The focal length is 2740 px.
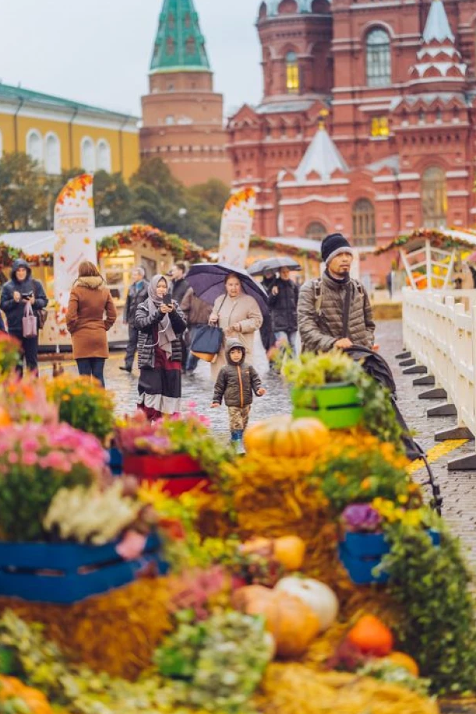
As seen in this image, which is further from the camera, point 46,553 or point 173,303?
point 173,303

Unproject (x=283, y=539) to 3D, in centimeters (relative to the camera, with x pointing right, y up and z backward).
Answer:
(15, -61, -910)

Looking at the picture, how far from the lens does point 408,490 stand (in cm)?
937

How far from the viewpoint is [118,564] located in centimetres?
774

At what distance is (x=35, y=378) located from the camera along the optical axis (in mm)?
10577

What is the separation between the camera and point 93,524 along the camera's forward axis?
7567 mm

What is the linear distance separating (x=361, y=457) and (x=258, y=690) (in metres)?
1.75

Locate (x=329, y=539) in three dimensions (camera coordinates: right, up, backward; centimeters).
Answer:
(31, -61, -919)

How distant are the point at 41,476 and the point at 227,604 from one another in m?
0.78

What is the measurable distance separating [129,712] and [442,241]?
53417mm

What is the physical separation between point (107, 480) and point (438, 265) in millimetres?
60791

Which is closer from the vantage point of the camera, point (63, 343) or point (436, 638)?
point (436, 638)

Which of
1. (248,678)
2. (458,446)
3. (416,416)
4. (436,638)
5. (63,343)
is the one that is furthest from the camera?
(63,343)

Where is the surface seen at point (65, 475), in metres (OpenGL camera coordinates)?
(-0.49, -0.34, -7.76)

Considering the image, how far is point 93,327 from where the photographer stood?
930 inches

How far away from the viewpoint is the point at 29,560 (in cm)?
768

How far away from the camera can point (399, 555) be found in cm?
886

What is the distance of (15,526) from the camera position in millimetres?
7732

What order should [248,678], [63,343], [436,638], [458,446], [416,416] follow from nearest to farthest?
[248,678] < [436,638] < [458,446] < [416,416] < [63,343]

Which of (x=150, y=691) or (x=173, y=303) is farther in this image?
(x=173, y=303)

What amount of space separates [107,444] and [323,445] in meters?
1.05

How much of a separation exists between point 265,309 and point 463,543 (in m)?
10.4

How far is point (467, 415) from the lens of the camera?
826 inches
